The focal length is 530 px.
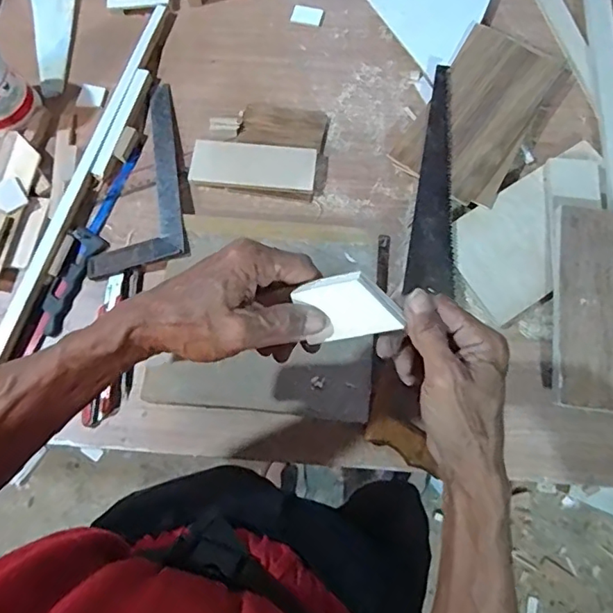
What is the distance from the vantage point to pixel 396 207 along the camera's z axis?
2.015 ft

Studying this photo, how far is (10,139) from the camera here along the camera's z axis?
0.634 m

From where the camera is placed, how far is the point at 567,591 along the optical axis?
1.195 metres

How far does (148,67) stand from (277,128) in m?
0.195

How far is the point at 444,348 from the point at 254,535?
21.4cm

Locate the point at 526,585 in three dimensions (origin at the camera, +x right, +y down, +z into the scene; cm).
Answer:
(47.3, 58.7, 119.1)

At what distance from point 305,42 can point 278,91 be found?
3.45 inches

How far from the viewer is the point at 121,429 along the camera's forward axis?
22.59 inches

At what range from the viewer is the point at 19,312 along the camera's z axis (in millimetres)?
590

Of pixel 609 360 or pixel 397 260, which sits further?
pixel 397 260

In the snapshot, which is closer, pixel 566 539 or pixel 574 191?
pixel 574 191

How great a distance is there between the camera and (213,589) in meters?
0.368

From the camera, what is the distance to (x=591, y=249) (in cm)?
54.2

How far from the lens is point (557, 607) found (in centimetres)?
119.4

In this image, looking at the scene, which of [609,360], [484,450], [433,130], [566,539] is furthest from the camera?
[566,539]

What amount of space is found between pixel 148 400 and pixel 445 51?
0.547 metres

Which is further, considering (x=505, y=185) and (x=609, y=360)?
(x=505, y=185)

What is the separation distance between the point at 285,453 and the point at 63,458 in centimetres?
93.8

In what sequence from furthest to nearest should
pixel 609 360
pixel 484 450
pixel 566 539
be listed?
pixel 566 539, pixel 609 360, pixel 484 450

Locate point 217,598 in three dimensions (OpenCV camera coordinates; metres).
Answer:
(-0.054, 0.179, 0.359)

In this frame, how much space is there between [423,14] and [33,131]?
1.713ft

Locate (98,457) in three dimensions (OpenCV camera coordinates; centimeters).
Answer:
(-48.1, 34.1, 130.7)

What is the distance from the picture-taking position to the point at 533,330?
1.859 feet
